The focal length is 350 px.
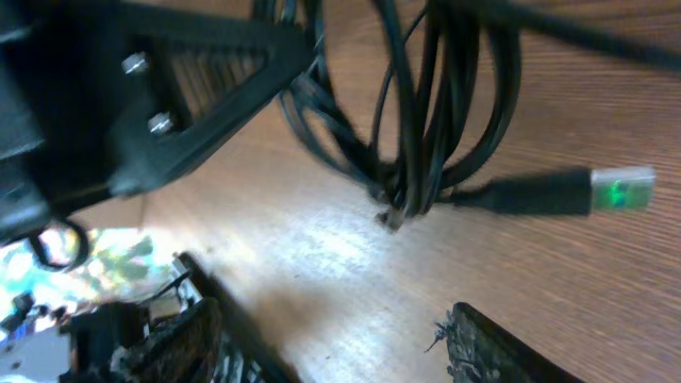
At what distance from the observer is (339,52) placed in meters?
0.302

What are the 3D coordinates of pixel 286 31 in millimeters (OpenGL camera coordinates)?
(-20, 62, -134)

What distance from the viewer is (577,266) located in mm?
165

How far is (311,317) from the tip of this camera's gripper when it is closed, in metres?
0.246

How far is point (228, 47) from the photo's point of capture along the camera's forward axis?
0.128 meters

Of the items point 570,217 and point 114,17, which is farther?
point 570,217

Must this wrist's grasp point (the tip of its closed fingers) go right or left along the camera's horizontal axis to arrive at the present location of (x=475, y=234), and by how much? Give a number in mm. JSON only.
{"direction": "right", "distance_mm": 82}

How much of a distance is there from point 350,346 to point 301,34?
241 millimetres

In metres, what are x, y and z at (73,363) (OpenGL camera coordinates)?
(-0.246, -0.161, -0.319)

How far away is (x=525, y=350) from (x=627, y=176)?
0.131 m

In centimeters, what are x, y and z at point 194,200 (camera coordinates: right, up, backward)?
(-23.9, -1.7, -57.6)

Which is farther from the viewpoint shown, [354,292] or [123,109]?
[354,292]

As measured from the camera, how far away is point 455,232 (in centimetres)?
21.4

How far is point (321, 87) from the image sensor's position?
14.4 cm

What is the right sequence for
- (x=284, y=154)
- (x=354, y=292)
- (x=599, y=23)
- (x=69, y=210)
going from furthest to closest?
(x=284, y=154)
(x=354, y=292)
(x=599, y=23)
(x=69, y=210)

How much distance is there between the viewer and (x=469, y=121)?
0.685 ft

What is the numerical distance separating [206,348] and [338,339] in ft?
0.753

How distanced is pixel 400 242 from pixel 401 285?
0.101ft

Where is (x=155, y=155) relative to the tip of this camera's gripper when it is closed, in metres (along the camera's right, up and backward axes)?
(-0.062, 0.047, -0.024)

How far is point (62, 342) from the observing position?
0.326 m

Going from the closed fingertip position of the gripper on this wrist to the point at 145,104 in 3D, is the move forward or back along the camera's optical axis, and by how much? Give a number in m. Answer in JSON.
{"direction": "forward", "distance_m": 0.022}

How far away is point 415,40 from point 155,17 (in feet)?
0.580

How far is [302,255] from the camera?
337 mm

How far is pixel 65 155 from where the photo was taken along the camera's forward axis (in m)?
0.105

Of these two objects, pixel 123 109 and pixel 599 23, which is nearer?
pixel 123 109

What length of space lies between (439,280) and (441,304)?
0.051 ft

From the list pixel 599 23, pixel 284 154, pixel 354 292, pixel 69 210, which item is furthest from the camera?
pixel 284 154
